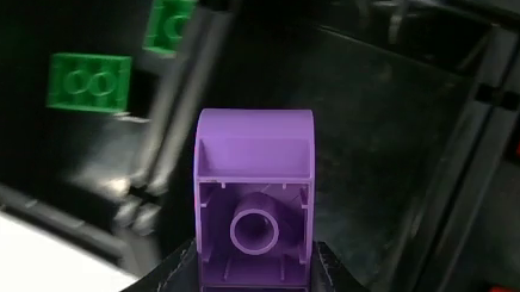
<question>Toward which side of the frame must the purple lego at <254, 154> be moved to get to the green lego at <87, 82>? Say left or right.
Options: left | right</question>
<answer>left</answer>
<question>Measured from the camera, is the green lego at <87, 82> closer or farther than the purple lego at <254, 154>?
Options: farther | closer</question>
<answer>farther</answer>
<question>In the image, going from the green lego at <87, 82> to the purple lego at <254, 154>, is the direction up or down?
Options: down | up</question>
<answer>down</answer>
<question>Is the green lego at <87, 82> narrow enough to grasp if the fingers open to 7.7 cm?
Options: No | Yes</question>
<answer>Yes</answer>
